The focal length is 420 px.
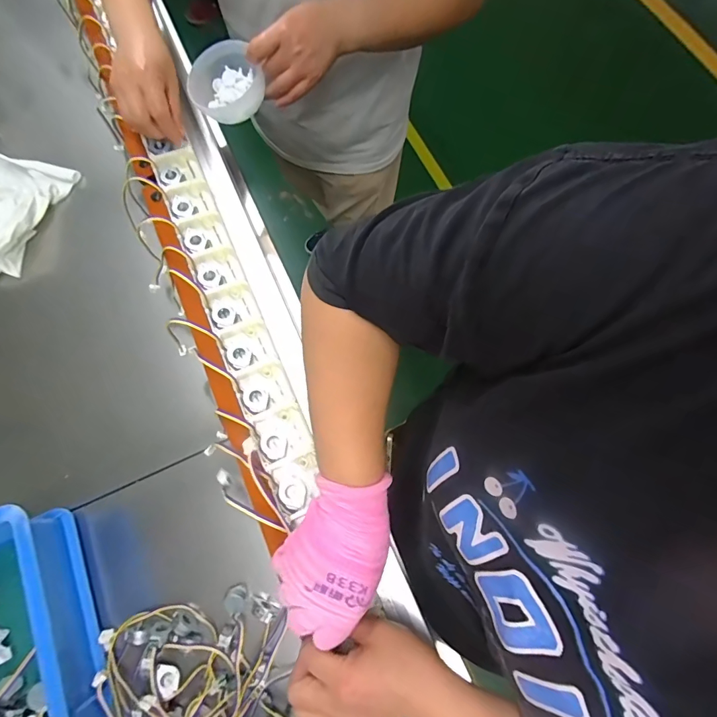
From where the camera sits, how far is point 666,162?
166 millimetres

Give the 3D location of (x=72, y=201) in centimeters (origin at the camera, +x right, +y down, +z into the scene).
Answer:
(-47.4, -26.0, 68.9)

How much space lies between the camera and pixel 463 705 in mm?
301

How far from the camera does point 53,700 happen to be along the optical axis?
0.393m

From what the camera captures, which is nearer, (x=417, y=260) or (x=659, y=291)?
(x=659, y=291)

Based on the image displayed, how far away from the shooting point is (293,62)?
1.570ft

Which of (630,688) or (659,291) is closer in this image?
(659,291)

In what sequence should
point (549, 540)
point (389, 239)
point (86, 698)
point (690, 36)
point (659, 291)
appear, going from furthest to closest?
point (690, 36) → point (86, 698) → point (389, 239) → point (549, 540) → point (659, 291)

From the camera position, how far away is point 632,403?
6.81 inches

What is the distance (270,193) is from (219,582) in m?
1.361

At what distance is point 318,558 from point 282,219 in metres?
1.427

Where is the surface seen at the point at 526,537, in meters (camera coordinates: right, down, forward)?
(0.092, 0.098, 0.227)

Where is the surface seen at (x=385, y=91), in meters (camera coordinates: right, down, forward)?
(0.045, -0.446, 0.694)

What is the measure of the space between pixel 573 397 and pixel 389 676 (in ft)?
0.811

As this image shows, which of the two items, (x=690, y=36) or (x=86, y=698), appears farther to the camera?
(x=690, y=36)

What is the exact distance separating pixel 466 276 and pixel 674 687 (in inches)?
8.15

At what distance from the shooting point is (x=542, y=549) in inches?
8.75

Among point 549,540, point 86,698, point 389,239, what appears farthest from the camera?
point 86,698

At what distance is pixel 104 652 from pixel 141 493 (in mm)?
199

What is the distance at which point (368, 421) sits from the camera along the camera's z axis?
32.9 cm

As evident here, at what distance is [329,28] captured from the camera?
48.6 cm

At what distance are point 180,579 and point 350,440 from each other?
1.420ft

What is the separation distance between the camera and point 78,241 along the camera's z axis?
0.723 metres
